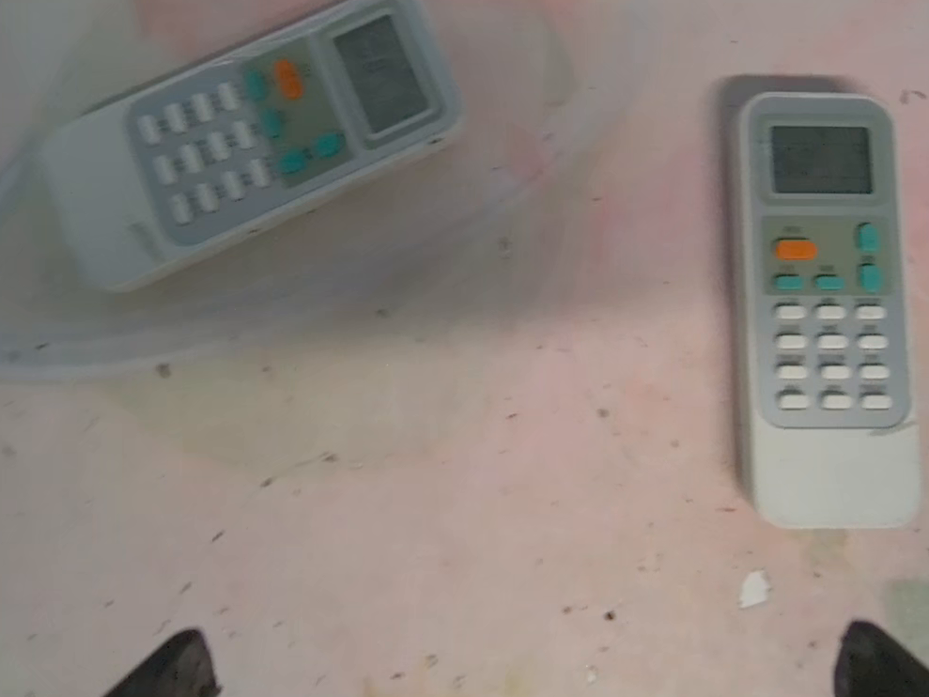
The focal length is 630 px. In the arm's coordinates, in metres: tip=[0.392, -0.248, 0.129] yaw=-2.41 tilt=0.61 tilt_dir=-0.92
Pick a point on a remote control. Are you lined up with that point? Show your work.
Remote control: pixel (828, 307)
Where the gripper would land if lowered vertically: (493, 505)
Error right in the image: about 0.113 m
Error up in the image: about 0.061 m
Image right, in the arm's axes = (cos(yaw), sin(yaw)) = (cos(-2.41), sin(-2.41)) = (-0.744, -0.668)
Image up, in the arm's axes = (-sin(yaw), cos(yaw)) = (0.668, -0.744)
Move = error right * image right + error up * image up = 0.113 * (-0.744, -0.668) + 0.061 * (0.668, -0.744) = (-0.043, -0.121) m
Target = tip + move = (0.392, -0.248) + (-0.043, -0.121) = (0.349, -0.369) m
Length of the move = sqrt((-0.043)^2 + (-0.121)^2) = 0.128 m
Lined up (within 0.02 m)? 0.128 >= 0.02, so no
